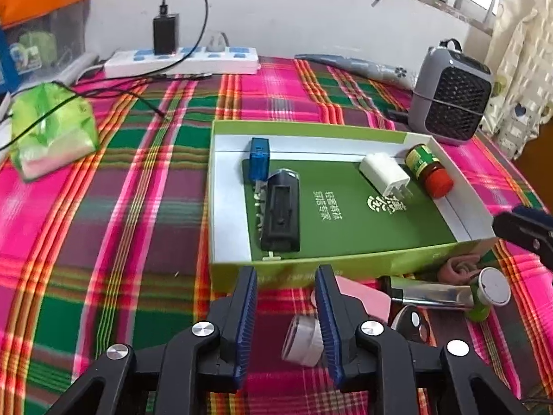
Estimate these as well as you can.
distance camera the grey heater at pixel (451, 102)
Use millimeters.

roughly 309 millimeters

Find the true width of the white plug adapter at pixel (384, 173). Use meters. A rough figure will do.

roughly 0.05 meters

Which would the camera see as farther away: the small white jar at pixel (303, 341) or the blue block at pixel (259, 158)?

the blue block

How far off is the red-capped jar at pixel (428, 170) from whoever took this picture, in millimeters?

roughly 258 millimeters

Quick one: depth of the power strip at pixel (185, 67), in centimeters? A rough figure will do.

roughly 39 centimeters

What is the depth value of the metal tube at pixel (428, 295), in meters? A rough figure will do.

roughly 0.17 meters

